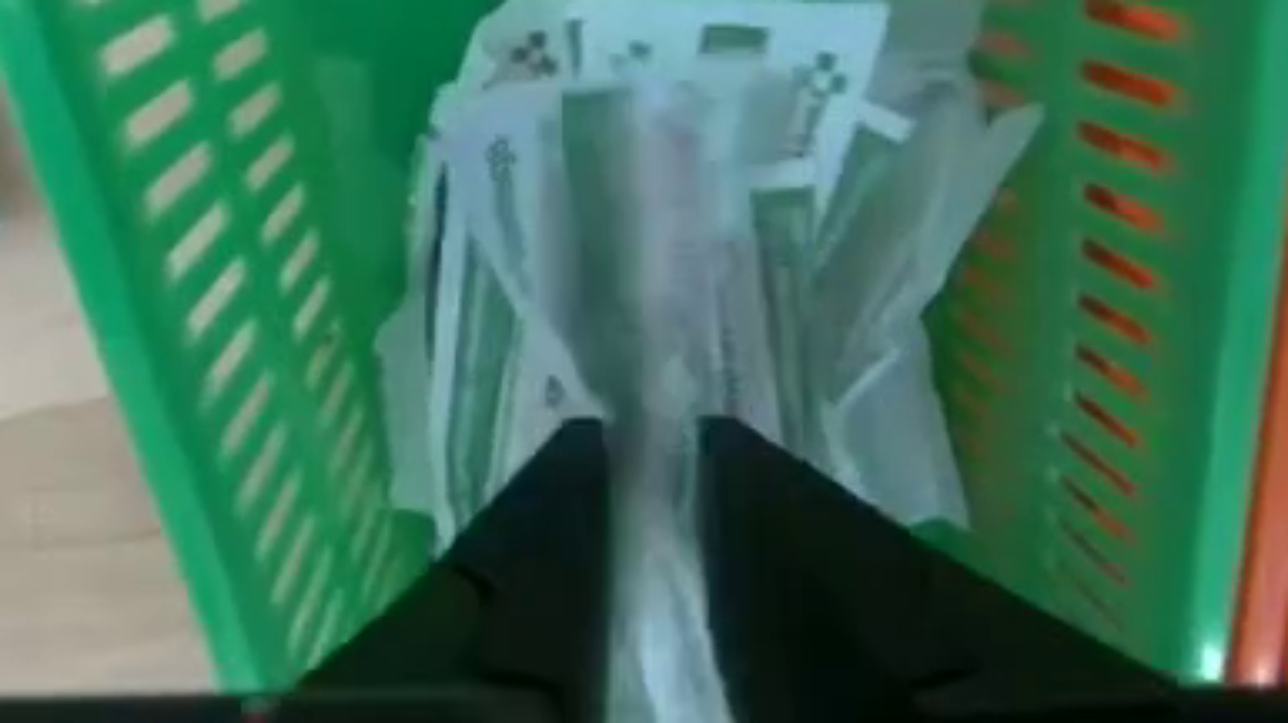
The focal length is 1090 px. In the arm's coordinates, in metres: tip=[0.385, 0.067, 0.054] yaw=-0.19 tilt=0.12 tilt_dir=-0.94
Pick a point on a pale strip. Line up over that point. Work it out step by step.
Pale strip: pixel (644, 323)
Where the gripper would land: (644, 454)
Gap right in the picture: about 0.001 m
Gap up in the picture: about 0.011 m
Picture right, in the arm's axes = (cos(yaw), sin(yaw)) = (cos(-0.19), sin(-0.19)) = (0.982, -0.189)
Picture up, in the arm's axes = (-sin(yaw), cos(yaw)) = (0.189, 0.982)
Move = gap right * picture right + gap up * picture up = 0.001 * (0.982, -0.189) + 0.011 * (0.189, 0.982) = (0.003, 0.011) m
New position = tip + move = (0.385, 0.067) + (0.003, 0.011) = (0.388, 0.078) m
Distance to move = sqrt(0.003^2 + 0.011^2) = 0.011 m
Lined up before moving (within 0.02 m)? 0.011 < 0.02, so yes
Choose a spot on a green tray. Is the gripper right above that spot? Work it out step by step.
Green tray: pixel (135, 185)
Where the gripper would land: (644, 454)
Gap right in the picture: about -0.048 m
Gap up in the picture: about 0.027 m
Picture right, in the arm's axes = (cos(yaw), sin(yaw)) = (cos(-0.19), sin(-0.19)) = (0.982, -0.189)
Picture up, in the arm's axes = (-sin(yaw), cos(yaw)) = (0.189, 0.982)
Move = gap right * picture right + gap up * picture up = -0.048 * (0.982, -0.189) + 0.027 * (0.189, 0.982) = (-0.042, 0.036) m
New position = tip + move = (0.385, 0.067) + (-0.042, 0.036) = (0.343, 0.103) m
Distance to move = sqrt((-0.042)^2 + 0.036^2) = 0.055 m
Lined up (within 0.02 m)? 0.055 >= 0.02, so no
